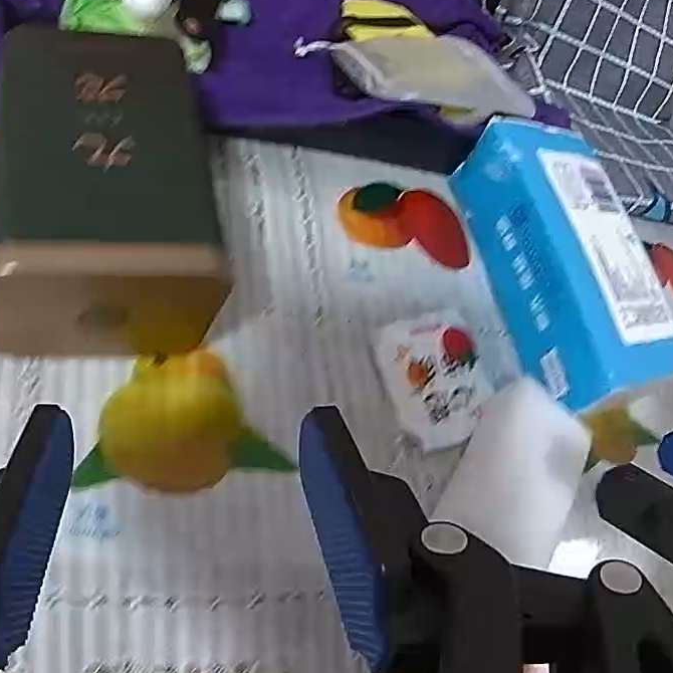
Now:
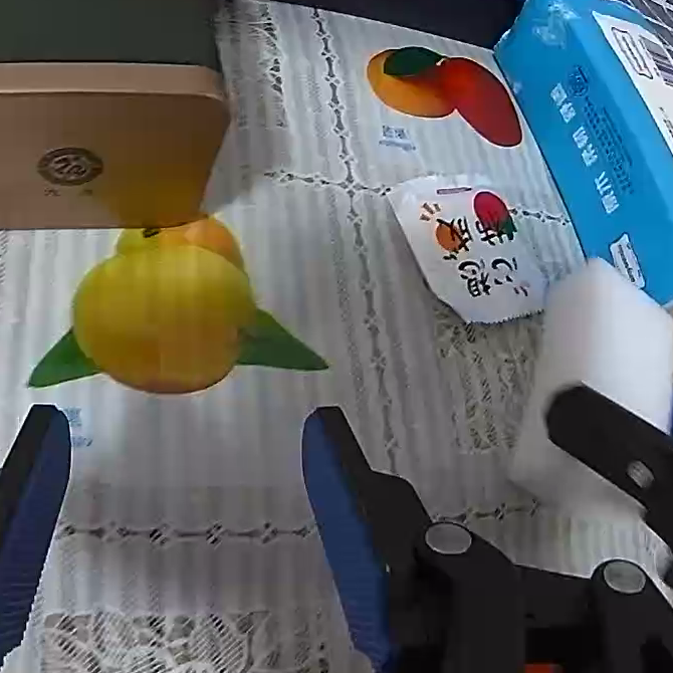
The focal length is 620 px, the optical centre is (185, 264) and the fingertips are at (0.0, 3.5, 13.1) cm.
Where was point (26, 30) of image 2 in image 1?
[72, 214]
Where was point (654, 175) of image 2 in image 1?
[579, 300]
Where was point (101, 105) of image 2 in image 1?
[132, 281]
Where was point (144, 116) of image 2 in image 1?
[164, 285]
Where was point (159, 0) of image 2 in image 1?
[174, 180]
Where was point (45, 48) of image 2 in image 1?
[89, 232]
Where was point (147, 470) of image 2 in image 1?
[161, 552]
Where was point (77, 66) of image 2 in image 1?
[114, 250]
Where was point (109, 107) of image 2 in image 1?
[138, 282]
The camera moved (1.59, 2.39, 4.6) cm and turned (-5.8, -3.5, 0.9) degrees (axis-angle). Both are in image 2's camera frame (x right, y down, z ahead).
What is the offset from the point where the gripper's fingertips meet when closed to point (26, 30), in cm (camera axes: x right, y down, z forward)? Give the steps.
Same point in image 1: (72, 214)
Lens distortion: too large to triangulate
Estimated depth ≈ 14.4 cm
Right of the camera ≈ -4.0 cm
Down from the camera ≈ -5.9 cm
Offset = (right, down, depth) - fingertips = (-4.0, -5.9, 14.4) - (0.0, 3.5, 13.1) = (-4.0, -9.4, 1.3) cm
Is that point where the fingertips would close? no
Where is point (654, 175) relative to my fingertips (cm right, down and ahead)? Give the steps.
Same point in image 1: (579, 300)
Lens distortion: too large to triangulate
Estimated depth ≈ 18.5 cm
Right of the camera ≈ 17.9 cm
Down from the camera ≈ -3.4 cm
Offset = (right, down, depth) - fingertips = (17.9, -3.4, 18.5) - (0.0, 3.5, 13.1) = (17.9, -6.9, 5.4) cm
Is that point where the fingertips would close? no
